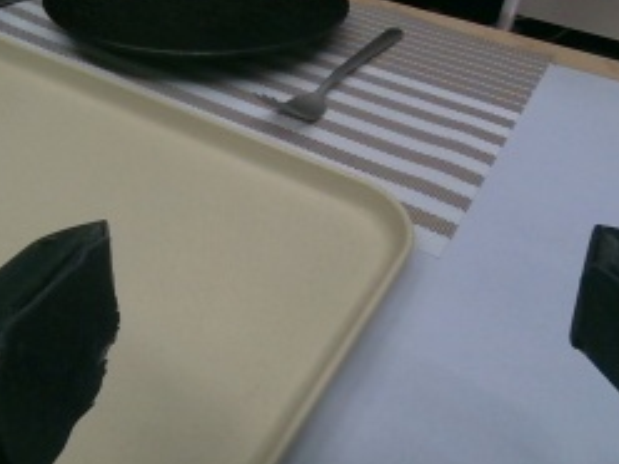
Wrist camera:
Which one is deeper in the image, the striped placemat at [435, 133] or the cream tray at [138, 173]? striped placemat
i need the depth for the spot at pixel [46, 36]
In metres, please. 0.35
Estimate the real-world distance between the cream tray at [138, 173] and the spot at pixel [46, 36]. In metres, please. 0.17
